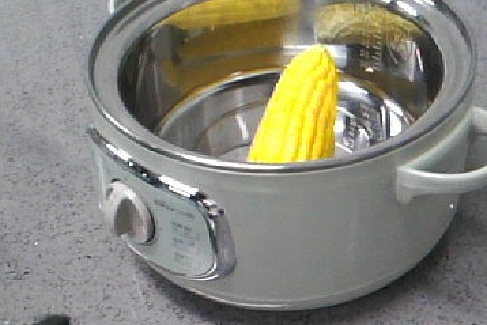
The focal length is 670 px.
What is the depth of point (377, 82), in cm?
49.4
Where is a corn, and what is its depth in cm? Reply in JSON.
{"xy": [297, 128], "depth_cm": 41.9}
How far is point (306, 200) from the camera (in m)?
0.34
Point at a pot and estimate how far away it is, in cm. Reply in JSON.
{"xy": [191, 53], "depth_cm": 49.2}
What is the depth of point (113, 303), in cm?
44.1
